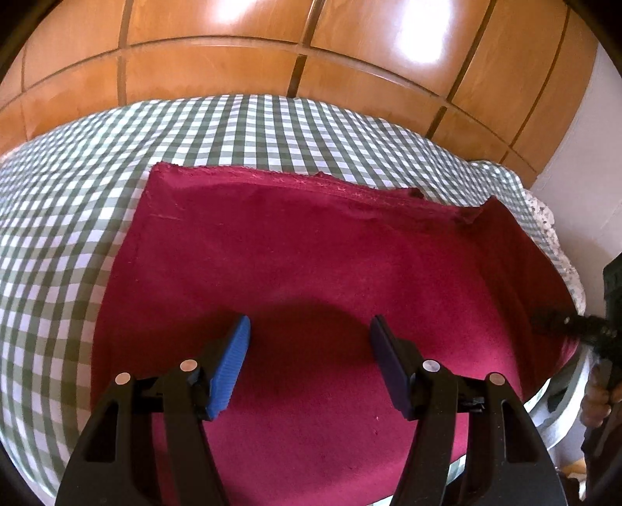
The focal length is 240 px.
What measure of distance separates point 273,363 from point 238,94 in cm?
48.3

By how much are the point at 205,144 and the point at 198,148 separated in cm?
1.3

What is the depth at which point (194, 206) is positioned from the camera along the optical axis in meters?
0.158

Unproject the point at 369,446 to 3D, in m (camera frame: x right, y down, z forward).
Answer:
(0.029, 0.094, 0.091)

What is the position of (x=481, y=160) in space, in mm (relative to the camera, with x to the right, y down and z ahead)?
(562, -324, 600)

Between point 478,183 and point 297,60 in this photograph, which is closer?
point 297,60

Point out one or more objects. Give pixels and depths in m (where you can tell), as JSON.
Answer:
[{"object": "dark red garment", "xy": [303, 249], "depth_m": 0.158}, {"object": "terracotta tiled floor", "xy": [233, 65], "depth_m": 0.341}, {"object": "white wall", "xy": [583, 155]}, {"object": "green-and-white checked cloth", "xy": [62, 217]}]

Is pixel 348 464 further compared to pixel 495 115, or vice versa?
pixel 495 115

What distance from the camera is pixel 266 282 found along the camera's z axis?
13.8 cm

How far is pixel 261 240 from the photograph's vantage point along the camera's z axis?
0.154m

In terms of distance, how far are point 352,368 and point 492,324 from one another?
13.6 centimetres

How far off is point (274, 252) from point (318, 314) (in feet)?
0.159

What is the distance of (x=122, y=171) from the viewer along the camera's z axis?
194 millimetres

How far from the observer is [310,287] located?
0.142 meters

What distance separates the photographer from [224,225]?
0.507ft

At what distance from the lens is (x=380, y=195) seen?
21.6 cm

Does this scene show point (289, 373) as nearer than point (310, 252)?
Yes

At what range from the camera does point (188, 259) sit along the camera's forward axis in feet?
0.439
